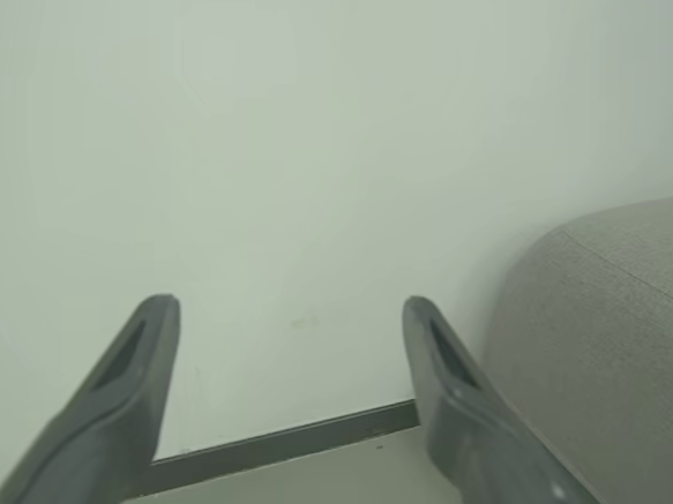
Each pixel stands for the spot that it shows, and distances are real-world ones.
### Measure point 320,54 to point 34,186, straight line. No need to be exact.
Roughly 27 cm in a straight line.

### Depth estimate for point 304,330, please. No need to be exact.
It's roughly 64 cm from the lens.

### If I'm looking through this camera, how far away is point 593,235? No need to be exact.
Roughly 61 cm.

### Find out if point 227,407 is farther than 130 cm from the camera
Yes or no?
No

